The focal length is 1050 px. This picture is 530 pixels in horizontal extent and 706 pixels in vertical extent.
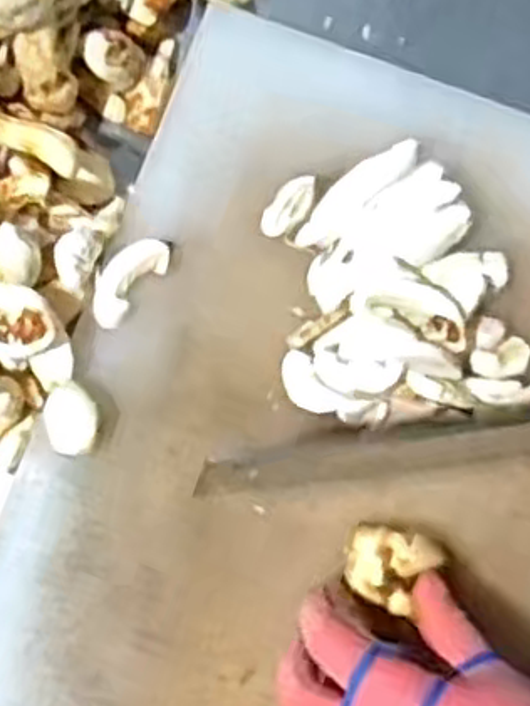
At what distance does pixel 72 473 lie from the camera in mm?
484

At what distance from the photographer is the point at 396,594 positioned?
46.3 cm

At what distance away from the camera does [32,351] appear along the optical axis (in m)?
0.47

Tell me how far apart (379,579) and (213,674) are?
88mm

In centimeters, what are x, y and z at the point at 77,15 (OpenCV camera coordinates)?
(-9.6, -17.2, 52.8)

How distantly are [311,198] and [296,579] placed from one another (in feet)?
0.59

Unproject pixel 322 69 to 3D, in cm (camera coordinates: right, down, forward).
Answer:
(2.9, -14.4, 53.5)

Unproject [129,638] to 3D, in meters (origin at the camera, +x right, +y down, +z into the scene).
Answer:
(-0.062, 0.130, 0.475)

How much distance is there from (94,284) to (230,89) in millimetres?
123

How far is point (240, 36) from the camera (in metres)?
0.53

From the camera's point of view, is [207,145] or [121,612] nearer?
[121,612]

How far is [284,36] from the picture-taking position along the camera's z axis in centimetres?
53.6

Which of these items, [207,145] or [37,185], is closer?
[37,185]

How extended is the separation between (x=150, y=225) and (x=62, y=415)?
10.4 cm

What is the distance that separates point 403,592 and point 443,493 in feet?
0.19

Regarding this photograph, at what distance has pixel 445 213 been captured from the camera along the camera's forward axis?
1.648ft

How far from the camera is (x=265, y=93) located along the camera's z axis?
20.91 inches

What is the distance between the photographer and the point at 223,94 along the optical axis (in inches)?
20.81

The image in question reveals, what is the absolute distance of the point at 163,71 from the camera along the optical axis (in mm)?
538

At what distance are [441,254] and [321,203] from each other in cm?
6.2
